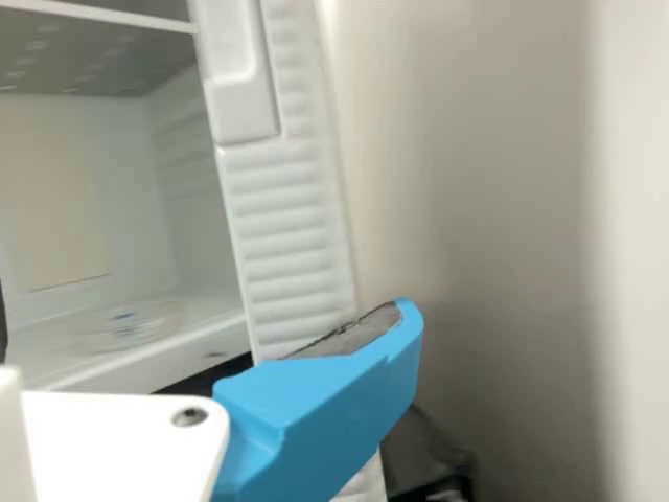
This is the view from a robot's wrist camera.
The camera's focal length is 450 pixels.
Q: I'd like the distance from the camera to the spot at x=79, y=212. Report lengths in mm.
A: It's roughly 520 mm from the lens.
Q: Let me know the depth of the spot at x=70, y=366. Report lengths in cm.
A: Somewhere near 35.5 cm.
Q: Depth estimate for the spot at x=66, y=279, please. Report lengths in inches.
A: Depth: 20.1 in.
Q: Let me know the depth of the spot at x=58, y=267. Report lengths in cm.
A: That's 50.6 cm.
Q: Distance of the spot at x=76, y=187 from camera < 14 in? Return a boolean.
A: False
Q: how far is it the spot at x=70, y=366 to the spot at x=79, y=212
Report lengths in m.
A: Roughly 0.228 m in a straight line.
